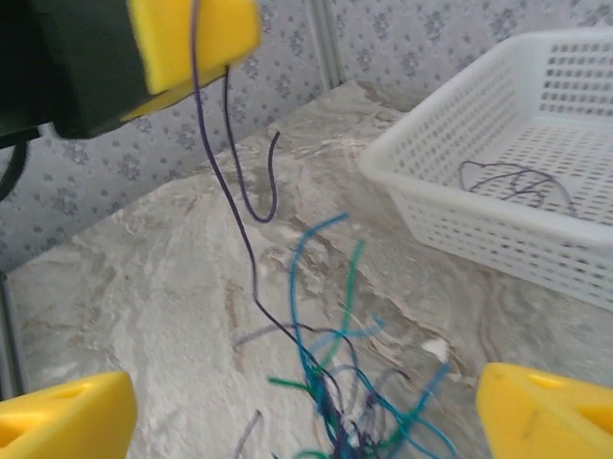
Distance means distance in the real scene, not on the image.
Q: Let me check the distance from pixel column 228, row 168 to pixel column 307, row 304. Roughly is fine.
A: 35 cm
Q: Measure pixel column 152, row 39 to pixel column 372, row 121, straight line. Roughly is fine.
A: 58 cm
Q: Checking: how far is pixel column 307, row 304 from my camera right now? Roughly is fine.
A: 39 cm
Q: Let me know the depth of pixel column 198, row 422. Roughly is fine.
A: 32 cm
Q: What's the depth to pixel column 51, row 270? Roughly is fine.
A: 55 cm
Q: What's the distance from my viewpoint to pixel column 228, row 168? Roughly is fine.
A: 67 cm
